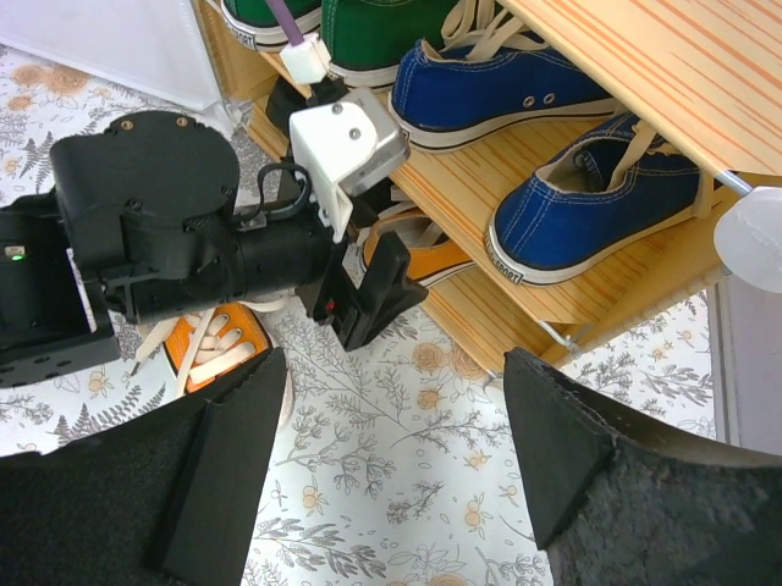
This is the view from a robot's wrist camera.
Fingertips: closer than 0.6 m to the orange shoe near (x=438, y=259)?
yes

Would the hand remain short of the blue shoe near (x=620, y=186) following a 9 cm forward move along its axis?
yes

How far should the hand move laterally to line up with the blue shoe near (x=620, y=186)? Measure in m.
Should be 0.132 m to the right.

